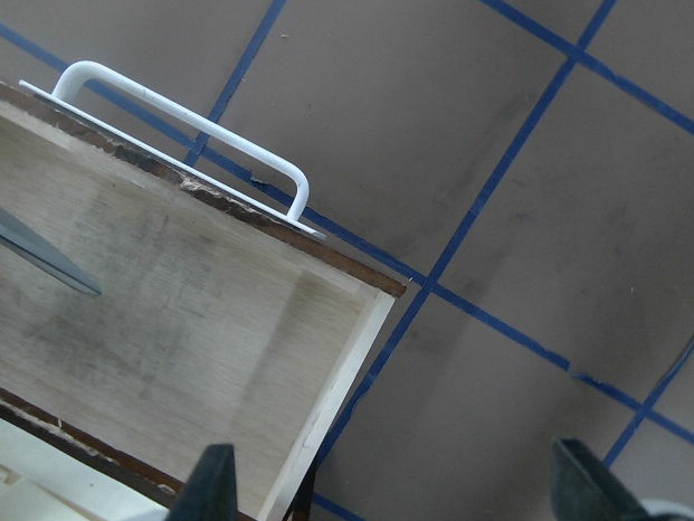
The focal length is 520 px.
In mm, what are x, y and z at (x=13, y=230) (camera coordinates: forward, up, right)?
(251, 14, -161)

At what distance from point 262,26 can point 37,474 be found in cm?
37.0

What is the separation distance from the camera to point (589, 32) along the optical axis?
1.437 ft

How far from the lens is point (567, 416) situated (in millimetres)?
480

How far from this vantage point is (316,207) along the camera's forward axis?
1.522 ft

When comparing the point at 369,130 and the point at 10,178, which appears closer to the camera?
the point at 10,178

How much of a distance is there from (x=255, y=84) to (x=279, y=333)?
0.747 feet

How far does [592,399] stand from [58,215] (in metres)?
0.47

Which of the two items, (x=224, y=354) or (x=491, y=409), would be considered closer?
(x=224, y=354)

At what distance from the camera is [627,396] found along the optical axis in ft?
1.56

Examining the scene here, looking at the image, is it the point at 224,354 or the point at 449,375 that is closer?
the point at 224,354

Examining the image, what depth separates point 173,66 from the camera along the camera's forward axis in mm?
453

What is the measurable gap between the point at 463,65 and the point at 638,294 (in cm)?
25.7

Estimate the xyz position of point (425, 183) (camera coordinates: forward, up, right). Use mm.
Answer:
(458, 68, 69)

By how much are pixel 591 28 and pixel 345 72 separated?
21.1 cm

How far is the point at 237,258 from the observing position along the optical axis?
1.160 feet

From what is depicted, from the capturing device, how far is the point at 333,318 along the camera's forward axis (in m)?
0.35

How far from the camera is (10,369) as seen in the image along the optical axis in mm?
355

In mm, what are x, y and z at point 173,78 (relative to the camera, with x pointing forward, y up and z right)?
(455, 159, -151)

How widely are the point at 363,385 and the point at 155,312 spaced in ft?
0.69

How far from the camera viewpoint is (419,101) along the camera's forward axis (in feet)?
1.48
